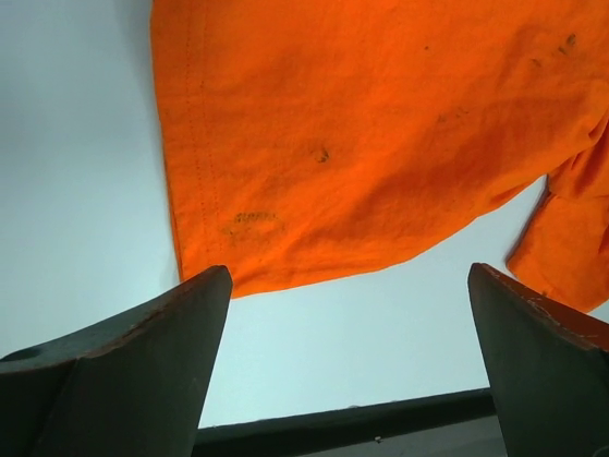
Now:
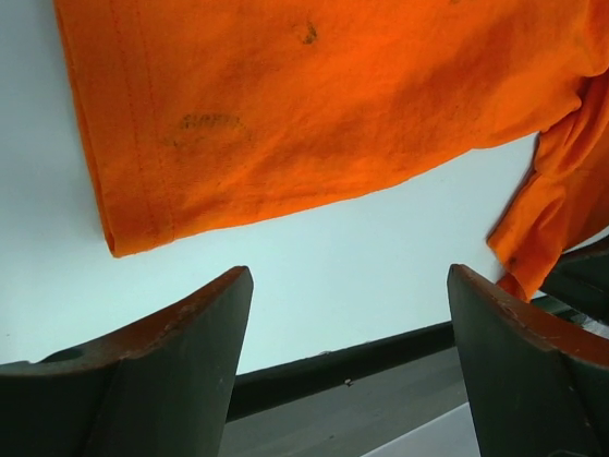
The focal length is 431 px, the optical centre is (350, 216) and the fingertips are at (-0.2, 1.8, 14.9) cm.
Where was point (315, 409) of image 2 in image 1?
out of view
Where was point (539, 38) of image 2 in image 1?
[531, 141]
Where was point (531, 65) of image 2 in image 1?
[523, 164]
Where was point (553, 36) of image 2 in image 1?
[547, 137]
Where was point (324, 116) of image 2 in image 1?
[339, 209]
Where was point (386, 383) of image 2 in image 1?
[418, 446]
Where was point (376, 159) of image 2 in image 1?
[384, 241]
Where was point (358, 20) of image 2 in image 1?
[360, 143]
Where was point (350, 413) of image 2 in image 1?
out of view
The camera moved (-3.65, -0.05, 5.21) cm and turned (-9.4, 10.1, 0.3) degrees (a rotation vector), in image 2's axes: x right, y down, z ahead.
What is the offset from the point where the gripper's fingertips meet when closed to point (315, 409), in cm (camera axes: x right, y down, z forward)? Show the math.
Same point in image 1: out of view, so can't triangulate
Depth: about 30.1 cm
Right of the camera: about -2.5 cm
Down from the camera: about 13.7 cm
From the fingertips = (right, down, depth) - fingertips = (-2.5, 13.7, 30.1) - (-0.2, 1.8, 14.9) = (-2.3, 11.9, 15.2) cm
Between the fingers? no
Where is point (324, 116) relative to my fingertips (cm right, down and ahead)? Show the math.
Same point in image 1: (339, 209)
Lens distortion: small
With the camera's turn undone = (339, 209) rotated by (9.4, -10.1, -0.3) degrees = (261, 137)
Disparity in x = 261 - 324 = -63 px
Pixels from centre = 261 - 350 = -89 px
Depth = (focal length * move right - pixels from centre * move ahead) / disparity = (431 * (-3.65) - (-89) * 5.21) / (-63) = (-1573.15 - (-463.69)) / (-63) = -1109.46 / (-63) = 17.6 cm
Right of the camera = (x - centre x) * depth / focal length = (324 - 350) * 17.6 / 431 = -1.1 cm
Down from the camera = (y - centre y) * depth / focal length = (116 - 216) * 17.6 / 431 = -4.1 cm
From the fingertips = (right, down, depth) - fingertips = (-1.1, -4.1, 17.6) - (-0.2, 1.8, 14.9) = (-0.9, -5.9, 2.7) cm
Between the fingers? no
